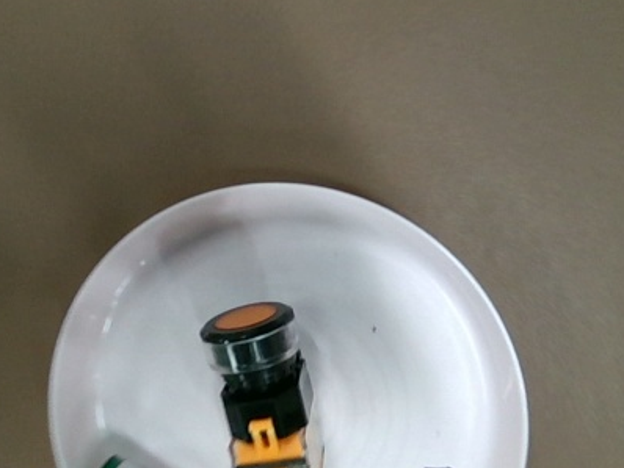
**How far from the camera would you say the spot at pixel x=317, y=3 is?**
23.5 cm.

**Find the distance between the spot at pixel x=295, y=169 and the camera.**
24.0 cm.

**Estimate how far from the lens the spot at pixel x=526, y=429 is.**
21.7 cm.

